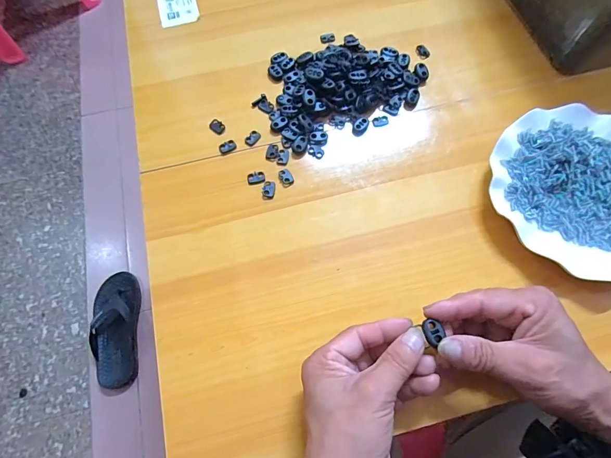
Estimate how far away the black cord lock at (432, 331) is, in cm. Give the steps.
Endpoints: (424, 320), (437, 348)
True size ~ 2.3 cm
Apparent size = sqrt((437 - 424)**2 + (348 - 320)**2) = 31 px
Focal length ~ 360 px
Depth = focal length * true size / apparent size = 360 * 2.3 / 31 = 26.7 cm
